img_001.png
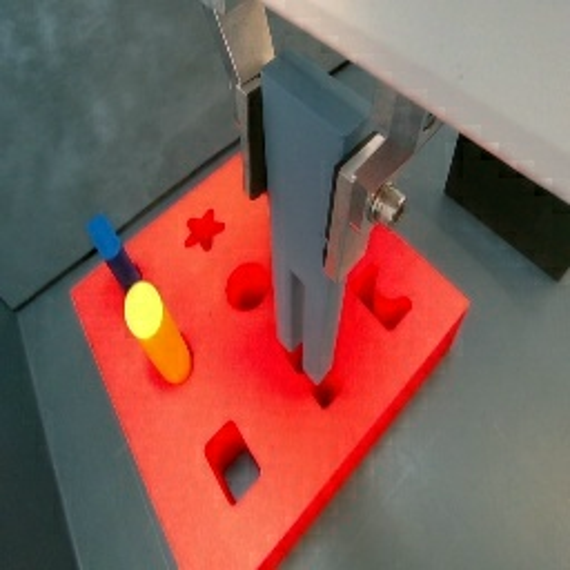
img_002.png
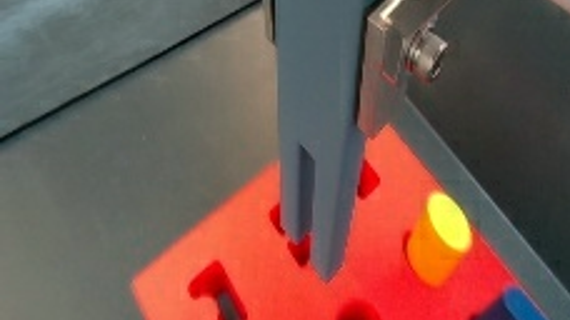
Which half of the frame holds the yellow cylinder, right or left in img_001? left
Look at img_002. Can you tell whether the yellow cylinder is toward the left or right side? right
